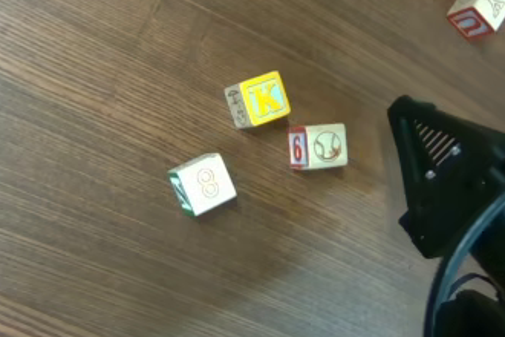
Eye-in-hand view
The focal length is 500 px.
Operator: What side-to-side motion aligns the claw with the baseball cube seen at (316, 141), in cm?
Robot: About 6.9 cm right, I think.
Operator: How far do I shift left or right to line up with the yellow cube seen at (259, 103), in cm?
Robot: I'd say 3.0 cm right.
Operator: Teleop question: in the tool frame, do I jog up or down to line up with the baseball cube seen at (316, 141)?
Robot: Go down.
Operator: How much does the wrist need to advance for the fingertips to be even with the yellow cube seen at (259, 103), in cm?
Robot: Something like 22.9 cm.
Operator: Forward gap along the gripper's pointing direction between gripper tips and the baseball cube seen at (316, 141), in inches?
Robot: It's 9.0 in.
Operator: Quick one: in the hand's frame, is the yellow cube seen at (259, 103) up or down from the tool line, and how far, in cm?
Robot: It's 4.8 cm down.
